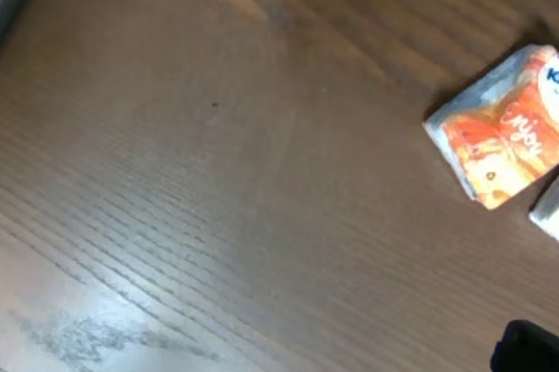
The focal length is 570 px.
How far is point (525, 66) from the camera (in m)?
0.277
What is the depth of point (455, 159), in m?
0.281
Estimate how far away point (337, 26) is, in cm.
30.9
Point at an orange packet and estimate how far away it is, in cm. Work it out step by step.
Pixel: (521, 119)
Edge pixels: (482, 79), (549, 169)
Size in pixels = √((549 - 482)² + (169 - 79)²) = 112 px
Physical size ≈ 5.5 cm
Depth = focal length · physical size / size in pixels = 570 · 5.5 / 112 = 28.0 cm
